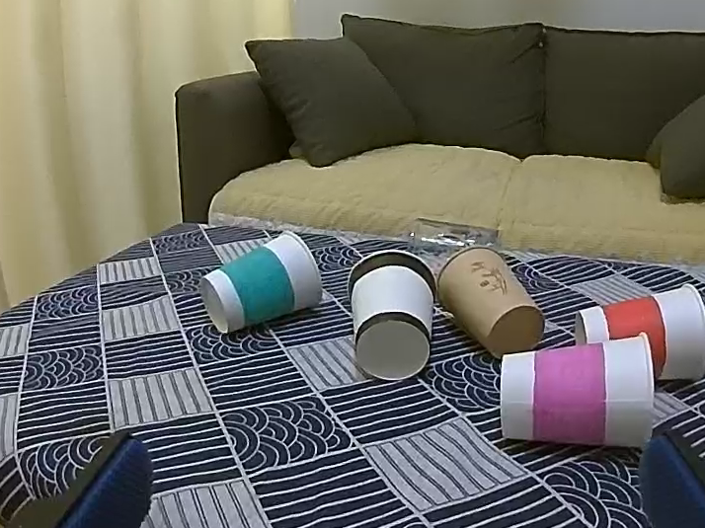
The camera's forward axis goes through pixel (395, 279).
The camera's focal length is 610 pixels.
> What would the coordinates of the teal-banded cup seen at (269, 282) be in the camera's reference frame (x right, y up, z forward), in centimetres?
[-10.7, -0.8, 52.2]
